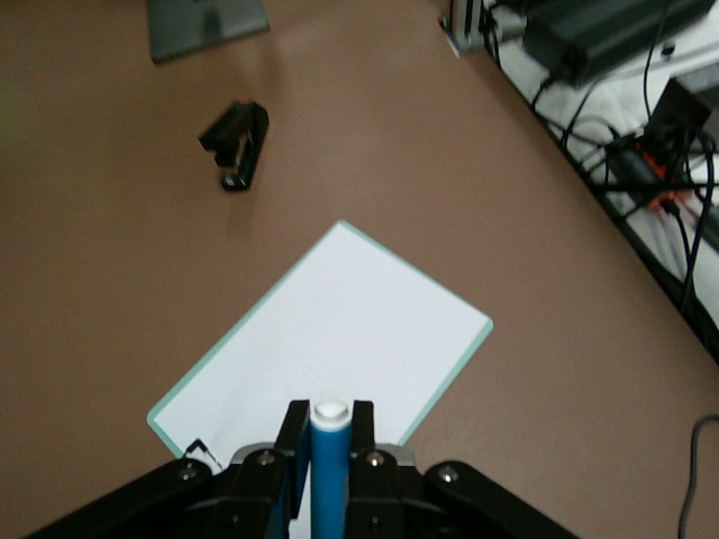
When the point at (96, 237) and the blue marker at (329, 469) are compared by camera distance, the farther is the point at (96, 237).
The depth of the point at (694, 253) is 44.5 cm.
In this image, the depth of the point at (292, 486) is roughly 12.6 cm.
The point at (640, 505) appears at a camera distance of 36.0 cm.
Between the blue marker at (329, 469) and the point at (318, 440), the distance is 1.1 cm.
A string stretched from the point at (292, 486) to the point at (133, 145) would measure 67.2 cm.
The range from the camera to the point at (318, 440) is 14.6 cm.
